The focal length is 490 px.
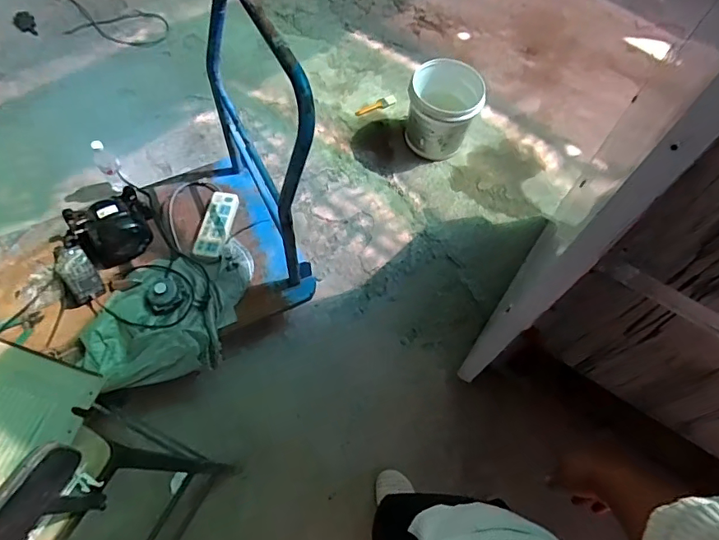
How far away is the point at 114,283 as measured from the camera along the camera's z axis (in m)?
1.35

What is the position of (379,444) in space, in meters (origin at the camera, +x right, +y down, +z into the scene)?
(0.060, 0.520, 1.450)

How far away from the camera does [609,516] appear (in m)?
1.27

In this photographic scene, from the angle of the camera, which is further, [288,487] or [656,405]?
[288,487]

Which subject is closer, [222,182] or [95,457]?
[95,457]

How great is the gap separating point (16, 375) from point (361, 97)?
5.049ft

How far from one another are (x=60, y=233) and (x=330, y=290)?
816 mm

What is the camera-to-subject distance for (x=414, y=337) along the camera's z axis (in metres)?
1.55

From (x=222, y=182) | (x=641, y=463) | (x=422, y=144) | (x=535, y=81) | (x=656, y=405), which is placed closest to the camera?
(x=656, y=405)

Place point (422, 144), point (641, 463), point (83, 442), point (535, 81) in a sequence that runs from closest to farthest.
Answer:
point (83, 442) → point (641, 463) → point (422, 144) → point (535, 81)

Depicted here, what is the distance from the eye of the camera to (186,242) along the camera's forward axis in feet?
4.73

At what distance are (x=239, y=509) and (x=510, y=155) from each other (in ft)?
4.93

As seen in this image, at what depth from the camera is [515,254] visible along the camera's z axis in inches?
67.11

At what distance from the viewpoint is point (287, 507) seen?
135.9 cm

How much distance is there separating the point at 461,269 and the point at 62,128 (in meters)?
1.59

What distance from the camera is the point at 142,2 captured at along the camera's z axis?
6.870 feet

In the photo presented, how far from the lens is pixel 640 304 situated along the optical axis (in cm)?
79.2

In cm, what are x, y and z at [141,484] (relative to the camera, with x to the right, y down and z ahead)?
(-59.1, 58.2, 132.5)

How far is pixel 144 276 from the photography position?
1.37 metres

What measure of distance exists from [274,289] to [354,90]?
3.175ft

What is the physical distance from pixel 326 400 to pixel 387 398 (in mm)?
186

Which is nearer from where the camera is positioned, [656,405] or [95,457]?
[95,457]

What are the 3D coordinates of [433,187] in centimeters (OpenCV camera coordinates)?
(27.0, -29.9, 176.6)
